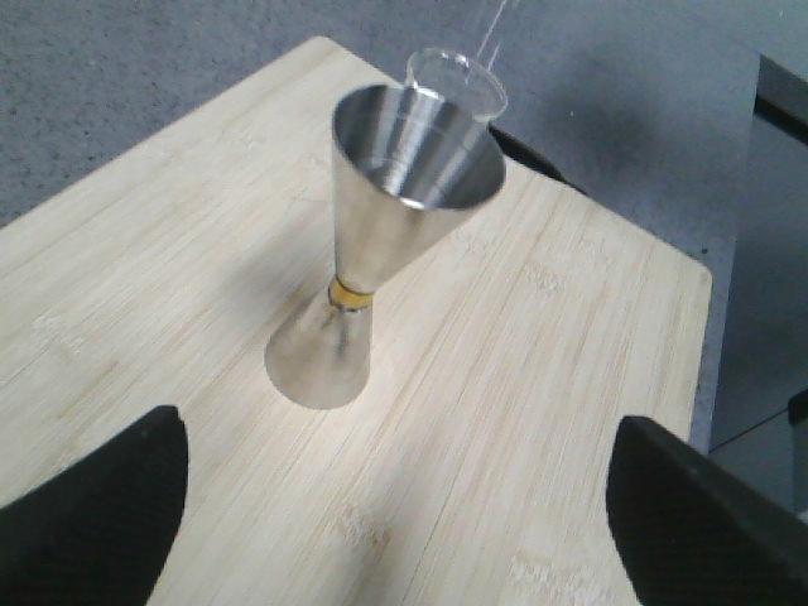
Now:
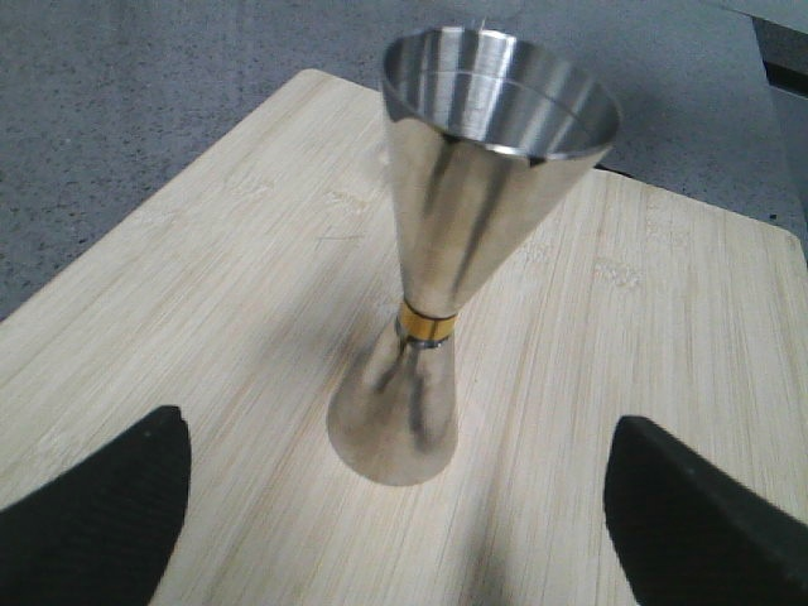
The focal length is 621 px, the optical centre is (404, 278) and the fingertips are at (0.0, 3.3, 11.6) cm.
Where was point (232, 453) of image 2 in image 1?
[186, 358]
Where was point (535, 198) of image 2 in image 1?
[429, 232]
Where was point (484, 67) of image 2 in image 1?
[418, 116]
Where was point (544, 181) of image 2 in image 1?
[435, 222]
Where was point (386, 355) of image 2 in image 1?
[318, 310]
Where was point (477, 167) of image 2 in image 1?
[386, 205]
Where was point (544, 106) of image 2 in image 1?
[460, 153]
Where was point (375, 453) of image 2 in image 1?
[297, 381]
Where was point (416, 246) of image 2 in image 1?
[346, 242]
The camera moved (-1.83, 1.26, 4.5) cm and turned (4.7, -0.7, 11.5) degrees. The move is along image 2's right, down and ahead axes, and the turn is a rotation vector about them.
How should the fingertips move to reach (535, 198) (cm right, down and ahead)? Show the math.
In image 1: (429, 232)
Lens distortion: small
With the camera's turn undone = (429, 232) rotated by (-4.7, 0.7, -11.5) degrees = (432, 278)
Disparity in x = 432 - 535 = -103 px
Pixels from centre = 432 - 404 = 28 px
Depth = (focal length · move right - pixels from centre · move ahead) / disparity = (621 · (-1.83) - 28 · 4.5) / (-103) = (-1136.43 - 126) / (-103) = -1262.43 / (-103) = 12.3 cm
Right of the camera = (x - centre x) · depth / focal length = (535 - 404) · 12.3 / 621 = 2.6 cm
Down from the camera = (y - centre y) · depth / focal length = (198 - 278) · 12.3 / 621 = -1.6 cm
Offset = (right, down, depth) - fingertips = (2.6, -1.6, 12.3) - (0.0, 3.3, 11.6) = (2.6, -4.9, 0.7) cm
If I closed now, would that point be between the fingertips? no
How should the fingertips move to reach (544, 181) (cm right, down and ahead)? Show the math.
In image 1: (435, 222)
Lens distortion: small
With the camera's turn undone = (435, 222) rotated by (-4.7, 0.7, -11.5) degrees = (436, 267)
Disparity in x = 436 - 544 = -108 px
Pixels from centre = 436 - 404 = 32 px
Depth = (focal length · move right - pixels from centre · move ahead) / disparity = (621 · (-1.83) - 32 · 4.5) / (-108) = (-1136.43 - 144) / (-108) = -1280.43 / (-108) = 11.9 cm
Right of the camera = (x - centre x) · depth / focal length = (544 - 404) · 11.9 / 621 = 2.7 cm
Down from the camera = (y - centre y) · depth / focal length = (181 - 278) · 11.9 / 621 = -1.9 cm
Offset = (right, down, depth) - fingertips = (2.7, -1.9, 11.9) - (0.0, 3.3, 11.6) = (2.7, -5.2, 0.3) cm
If I closed now, would that point be between the fingertips? no
